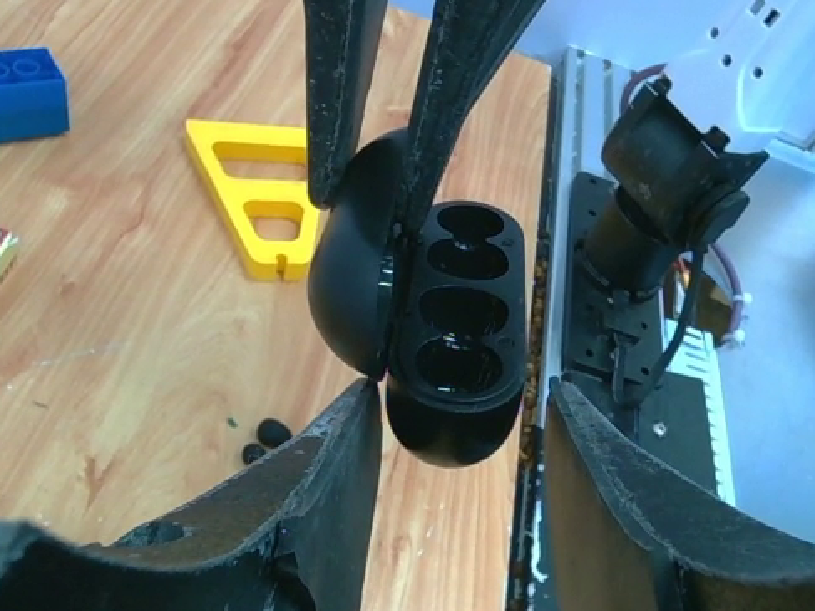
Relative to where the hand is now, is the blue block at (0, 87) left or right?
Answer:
Left.
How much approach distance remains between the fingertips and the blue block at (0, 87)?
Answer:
~266 millimetres.
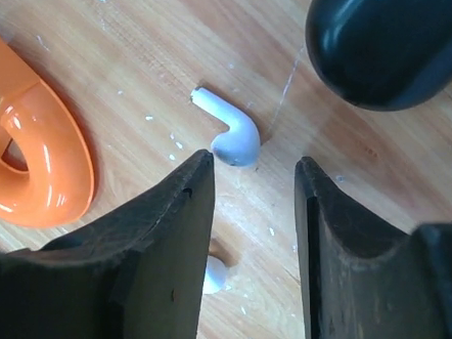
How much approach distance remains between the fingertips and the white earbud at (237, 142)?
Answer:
~5 millimetres.
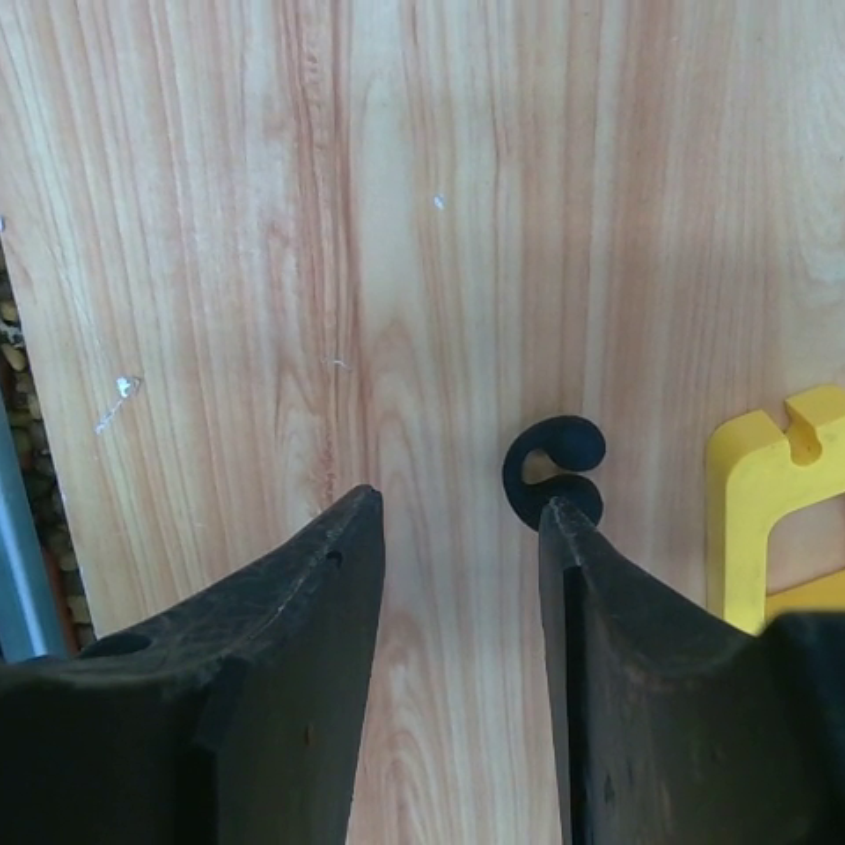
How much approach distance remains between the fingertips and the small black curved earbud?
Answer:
~21 millimetres.
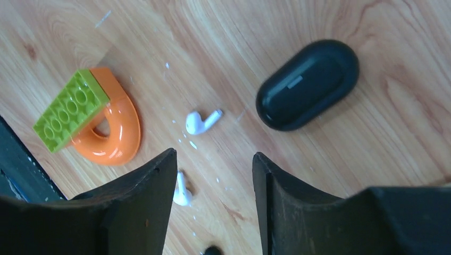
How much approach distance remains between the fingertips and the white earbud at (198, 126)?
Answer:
~36 millimetres.
